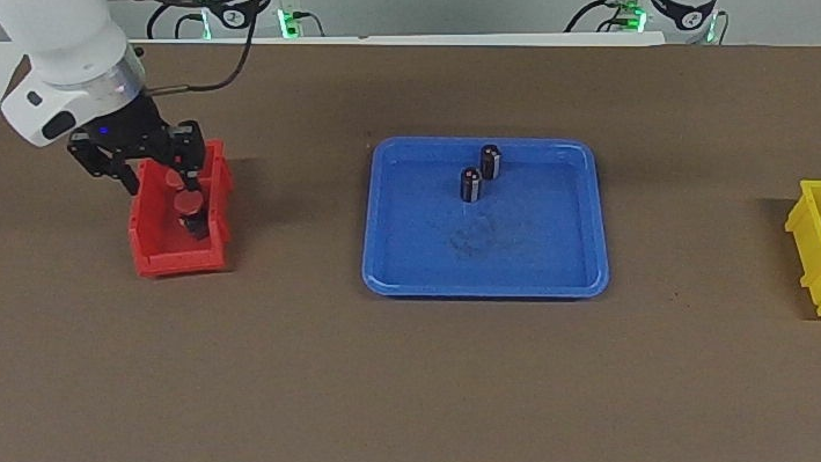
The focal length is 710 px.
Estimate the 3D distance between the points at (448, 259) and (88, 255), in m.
0.502
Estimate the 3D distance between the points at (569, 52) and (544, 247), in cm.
40.0
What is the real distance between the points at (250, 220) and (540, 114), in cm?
48.3
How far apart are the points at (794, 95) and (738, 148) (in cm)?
16.9
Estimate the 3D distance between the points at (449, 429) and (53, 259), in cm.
59.8
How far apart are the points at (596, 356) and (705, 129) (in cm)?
43.6
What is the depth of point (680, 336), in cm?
93.9
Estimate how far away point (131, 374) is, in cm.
89.7
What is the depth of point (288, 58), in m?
1.218
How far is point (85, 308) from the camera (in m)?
0.944
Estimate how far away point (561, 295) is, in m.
0.963
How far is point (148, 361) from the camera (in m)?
0.903
